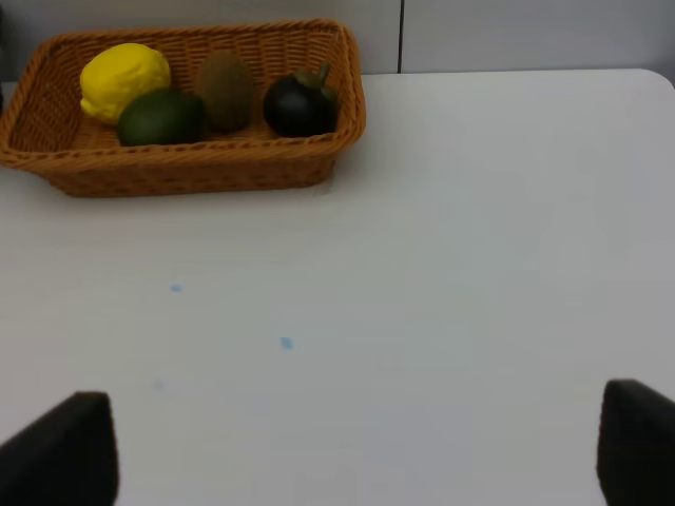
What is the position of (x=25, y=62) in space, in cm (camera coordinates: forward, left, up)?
(66.5, 32.0, 20.2)

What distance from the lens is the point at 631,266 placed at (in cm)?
50.0

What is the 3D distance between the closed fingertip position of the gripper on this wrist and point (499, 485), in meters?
0.299

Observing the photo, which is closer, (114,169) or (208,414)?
(208,414)

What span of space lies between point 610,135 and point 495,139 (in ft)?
0.358

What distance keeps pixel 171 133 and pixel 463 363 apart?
0.998ft

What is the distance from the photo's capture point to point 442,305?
0.478m

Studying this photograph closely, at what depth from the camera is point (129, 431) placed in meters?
0.414

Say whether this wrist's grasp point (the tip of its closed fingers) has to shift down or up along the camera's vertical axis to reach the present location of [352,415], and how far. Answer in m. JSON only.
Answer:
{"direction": "down", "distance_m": 0.073}

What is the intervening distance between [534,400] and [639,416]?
336 millimetres

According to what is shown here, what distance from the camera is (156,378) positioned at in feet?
1.445

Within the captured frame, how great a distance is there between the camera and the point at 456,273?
0.499 m

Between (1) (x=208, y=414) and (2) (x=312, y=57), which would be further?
(2) (x=312, y=57)

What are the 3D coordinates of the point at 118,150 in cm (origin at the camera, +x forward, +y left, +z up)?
(50.0, 16.9, 8.4)

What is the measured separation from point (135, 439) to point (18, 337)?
0.431 ft

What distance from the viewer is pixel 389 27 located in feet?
2.154

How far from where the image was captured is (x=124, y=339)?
18.26 inches

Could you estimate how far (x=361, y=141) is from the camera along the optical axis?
61.9 centimetres

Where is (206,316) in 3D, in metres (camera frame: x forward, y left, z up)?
(0.476, 0.097, -0.044)

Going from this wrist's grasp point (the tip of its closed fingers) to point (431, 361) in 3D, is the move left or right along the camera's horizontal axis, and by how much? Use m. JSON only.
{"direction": "right", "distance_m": 0.063}

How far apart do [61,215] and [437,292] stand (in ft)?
1.081

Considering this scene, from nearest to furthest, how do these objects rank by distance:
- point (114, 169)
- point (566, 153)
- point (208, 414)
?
point (208, 414) → point (114, 169) → point (566, 153)

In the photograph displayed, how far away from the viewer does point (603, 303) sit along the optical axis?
1.560 feet

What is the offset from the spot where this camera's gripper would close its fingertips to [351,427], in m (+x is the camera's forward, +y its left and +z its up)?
(0.291, -0.006, -0.079)

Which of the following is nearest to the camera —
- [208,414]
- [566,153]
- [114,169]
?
[208,414]

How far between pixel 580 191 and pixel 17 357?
1.544 feet

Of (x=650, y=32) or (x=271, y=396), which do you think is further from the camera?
(x=650, y=32)
